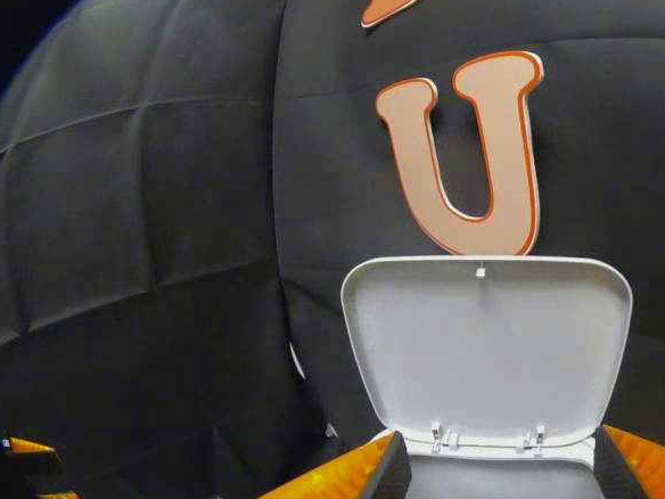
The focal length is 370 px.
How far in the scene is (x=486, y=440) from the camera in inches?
9.84

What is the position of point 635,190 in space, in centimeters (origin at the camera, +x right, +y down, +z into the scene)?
(28.4, -7.5, 26.7)

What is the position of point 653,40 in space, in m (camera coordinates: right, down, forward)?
(0.271, -0.256, 0.206)

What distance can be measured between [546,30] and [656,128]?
0.601 feet

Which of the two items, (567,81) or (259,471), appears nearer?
(567,81)

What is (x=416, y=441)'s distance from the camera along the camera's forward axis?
0.27 metres

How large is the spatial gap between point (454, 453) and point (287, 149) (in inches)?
25.30

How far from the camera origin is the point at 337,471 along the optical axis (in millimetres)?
114

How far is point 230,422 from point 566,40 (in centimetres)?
93.0

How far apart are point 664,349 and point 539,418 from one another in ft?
0.58

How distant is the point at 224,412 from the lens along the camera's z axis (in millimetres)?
713

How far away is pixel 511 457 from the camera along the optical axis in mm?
229

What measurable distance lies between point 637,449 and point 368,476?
0.323ft

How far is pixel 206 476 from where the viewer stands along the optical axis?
673 millimetres

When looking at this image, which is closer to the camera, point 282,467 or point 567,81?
point 567,81

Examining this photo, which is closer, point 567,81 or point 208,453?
point 567,81

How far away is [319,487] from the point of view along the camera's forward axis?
10.2 centimetres

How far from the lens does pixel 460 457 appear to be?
248 mm

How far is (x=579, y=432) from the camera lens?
0.693 ft

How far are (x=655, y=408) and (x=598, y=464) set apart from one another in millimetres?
326

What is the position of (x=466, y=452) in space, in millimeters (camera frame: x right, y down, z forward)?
(96, 191, 250)
